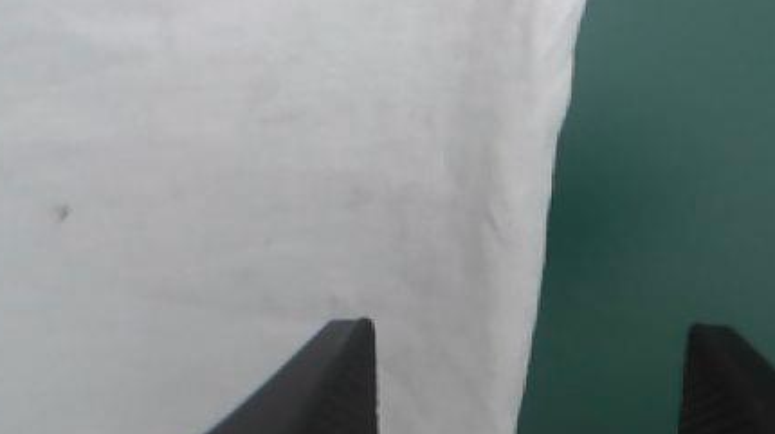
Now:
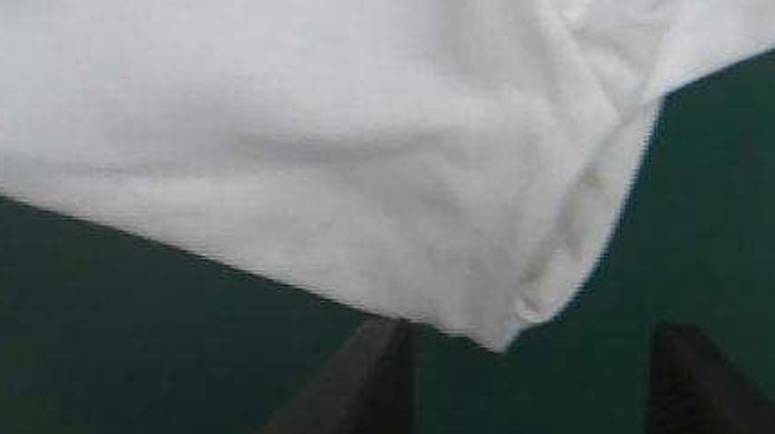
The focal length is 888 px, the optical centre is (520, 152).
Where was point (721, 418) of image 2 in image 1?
on the gripper
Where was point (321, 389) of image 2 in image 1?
on the gripper
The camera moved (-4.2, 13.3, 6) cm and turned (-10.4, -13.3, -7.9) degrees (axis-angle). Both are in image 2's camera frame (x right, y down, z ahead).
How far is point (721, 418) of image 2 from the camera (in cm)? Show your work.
Match in image 1: it moves with the camera, so can't triangulate
Depth ≈ 9.2 cm
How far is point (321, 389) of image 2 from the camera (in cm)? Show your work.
Match in image 1: it moves with the camera, so can't triangulate
Depth ≈ 9.7 cm
